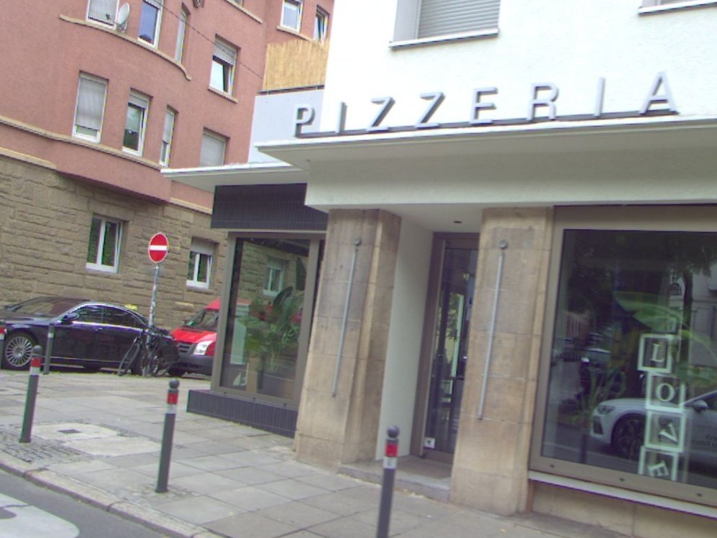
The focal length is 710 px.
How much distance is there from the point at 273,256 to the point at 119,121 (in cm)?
676

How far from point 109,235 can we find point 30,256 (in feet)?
9.82

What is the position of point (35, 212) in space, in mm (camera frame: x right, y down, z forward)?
(-8988, -1471, 20899)

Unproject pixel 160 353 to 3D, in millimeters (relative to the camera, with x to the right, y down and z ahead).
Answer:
(-4084, 1710, 15050)

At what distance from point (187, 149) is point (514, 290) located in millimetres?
20702

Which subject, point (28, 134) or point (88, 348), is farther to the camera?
point (28, 134)

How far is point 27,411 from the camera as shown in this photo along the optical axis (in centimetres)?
847

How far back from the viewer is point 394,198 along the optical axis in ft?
23.0

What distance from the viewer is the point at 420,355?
7.92m

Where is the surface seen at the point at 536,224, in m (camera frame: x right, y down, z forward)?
(1.59, -0.39, 6.24)

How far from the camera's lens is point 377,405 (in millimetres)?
7274

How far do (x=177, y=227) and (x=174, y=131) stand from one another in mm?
3045

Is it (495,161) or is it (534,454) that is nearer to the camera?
(534,454)

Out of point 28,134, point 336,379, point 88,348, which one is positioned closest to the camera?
point 336,379

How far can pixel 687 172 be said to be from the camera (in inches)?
216

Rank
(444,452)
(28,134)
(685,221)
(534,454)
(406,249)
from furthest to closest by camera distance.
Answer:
(28,134) → (444,452) → (406,249) → (534,454) → (685,221)

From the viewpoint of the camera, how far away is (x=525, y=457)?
6.02m

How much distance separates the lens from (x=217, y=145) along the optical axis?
1050 inches

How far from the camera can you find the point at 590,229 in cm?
598

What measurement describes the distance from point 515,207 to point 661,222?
1281 mm

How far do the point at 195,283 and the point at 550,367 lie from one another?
21.3 meters

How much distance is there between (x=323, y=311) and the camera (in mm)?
7412

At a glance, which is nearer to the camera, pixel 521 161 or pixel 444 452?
pixel 521 161
